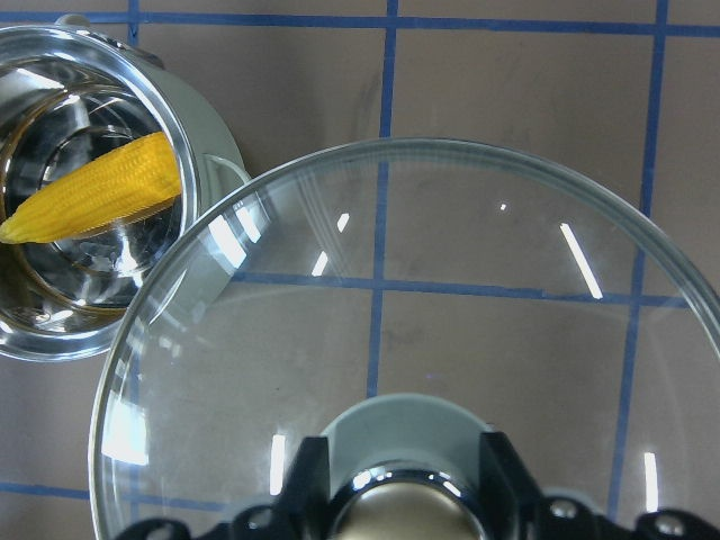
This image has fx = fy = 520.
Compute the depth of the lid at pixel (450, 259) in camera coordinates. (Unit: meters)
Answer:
around 0.462 meters
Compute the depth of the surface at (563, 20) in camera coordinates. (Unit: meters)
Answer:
around 0.456 meters
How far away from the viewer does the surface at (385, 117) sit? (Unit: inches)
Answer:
around 18.8 inches
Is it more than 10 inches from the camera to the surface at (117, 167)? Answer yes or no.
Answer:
yes
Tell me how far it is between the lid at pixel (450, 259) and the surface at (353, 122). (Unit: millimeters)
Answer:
around 154 millimeters
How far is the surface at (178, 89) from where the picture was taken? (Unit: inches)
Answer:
around 15.7 inches
